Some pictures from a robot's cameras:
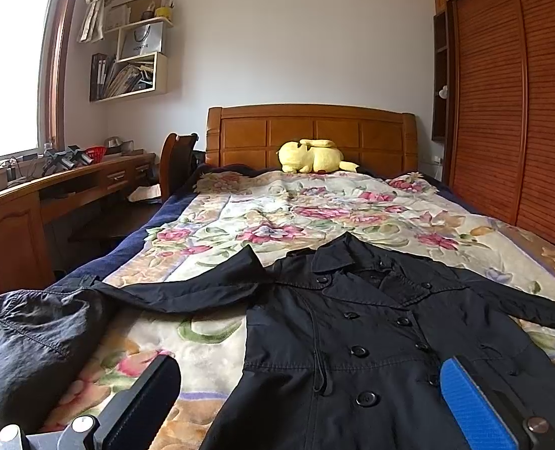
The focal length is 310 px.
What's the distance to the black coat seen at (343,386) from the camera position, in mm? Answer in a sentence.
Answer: It's about 315 millimeters away.
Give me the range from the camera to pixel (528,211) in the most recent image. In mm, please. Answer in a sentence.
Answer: I'd estimate 950 millimeters.
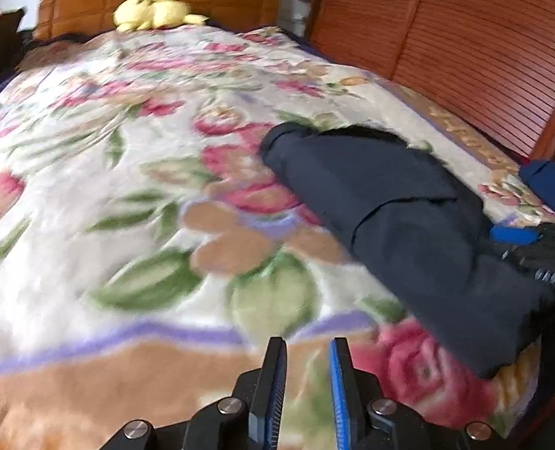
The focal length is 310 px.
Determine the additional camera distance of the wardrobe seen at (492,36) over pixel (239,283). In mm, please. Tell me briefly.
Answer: 425 millimeters more distance.
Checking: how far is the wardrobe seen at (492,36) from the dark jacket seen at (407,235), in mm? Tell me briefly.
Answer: ~913 millimeters
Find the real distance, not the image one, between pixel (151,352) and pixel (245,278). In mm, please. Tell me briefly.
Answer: Close to 90 millimeters.
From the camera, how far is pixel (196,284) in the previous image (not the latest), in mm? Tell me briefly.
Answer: About 527 millimeters from the camera.
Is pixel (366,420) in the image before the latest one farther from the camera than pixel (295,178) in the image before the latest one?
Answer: No.
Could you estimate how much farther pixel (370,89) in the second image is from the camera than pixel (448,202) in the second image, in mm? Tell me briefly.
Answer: Around 476 millimeters, I think.
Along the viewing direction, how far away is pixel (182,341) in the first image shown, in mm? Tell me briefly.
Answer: About 431 millimeters from the camera.
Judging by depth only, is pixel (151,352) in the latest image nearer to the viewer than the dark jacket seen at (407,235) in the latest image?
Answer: Yes.
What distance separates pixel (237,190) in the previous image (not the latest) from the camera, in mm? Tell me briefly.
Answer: Depth: 1603 millimeters.
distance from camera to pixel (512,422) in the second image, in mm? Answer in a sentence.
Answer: That's 150 millimeters.
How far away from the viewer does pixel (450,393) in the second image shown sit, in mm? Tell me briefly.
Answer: About 162 millimeters.
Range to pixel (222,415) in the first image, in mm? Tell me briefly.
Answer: Somewhere near 262 millimeters.
